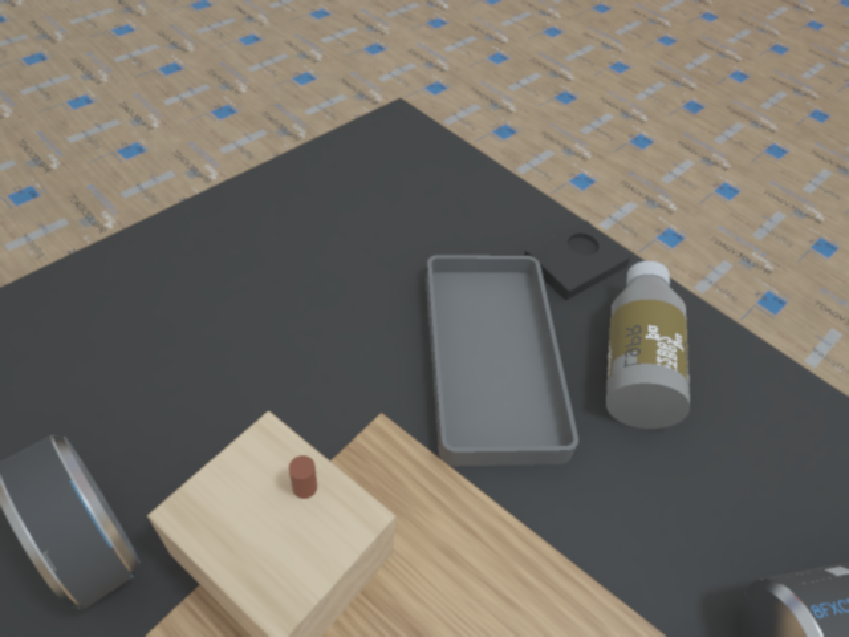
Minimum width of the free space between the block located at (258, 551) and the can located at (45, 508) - 1.4 centimeters
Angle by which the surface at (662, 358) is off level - 3 deg
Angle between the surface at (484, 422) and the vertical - 90 deg
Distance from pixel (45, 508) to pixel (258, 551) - 9.8 centimeters
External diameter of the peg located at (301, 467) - 1.3 centimeters
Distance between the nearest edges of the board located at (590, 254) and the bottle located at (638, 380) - 2.0 centimeters
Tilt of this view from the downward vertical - 39 deg
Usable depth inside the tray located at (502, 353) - 1.6 centimeters
